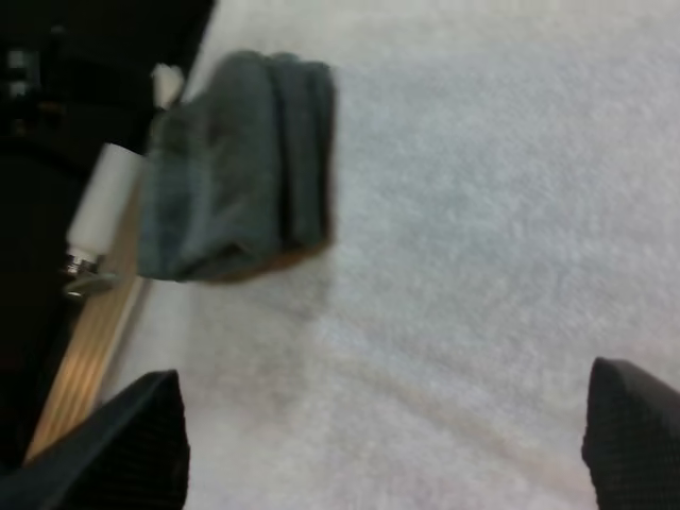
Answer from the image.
how far away is the point at (323, 379) from the camera in this shot
Use mm. Roughly is fine.
=> 437 millimeters
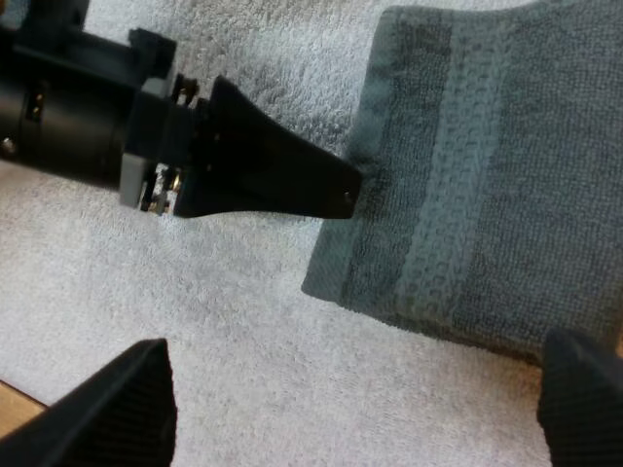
how far away is the point at (464, 48) from the camera in this shot
Use mm. Roughly is fine.
=> 272 millimeters
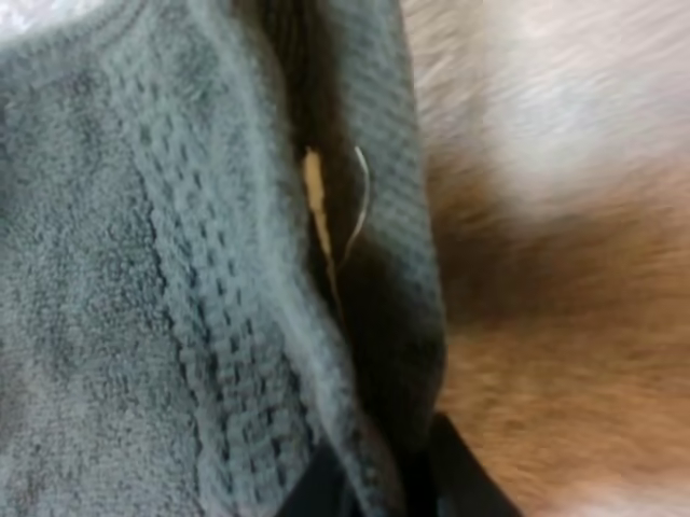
how far away is the point at (634, 169) from the camera in this shot
Use mm. Roughly is fine.
=> 132 millimeters
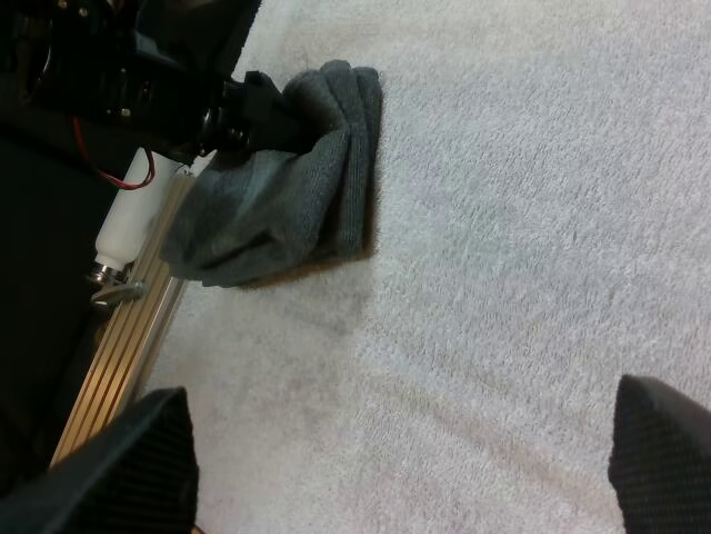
how far away is the point at (543, 362) from the camera in this shot
Use mm. Roughly is fine.
=> 363 millimeters
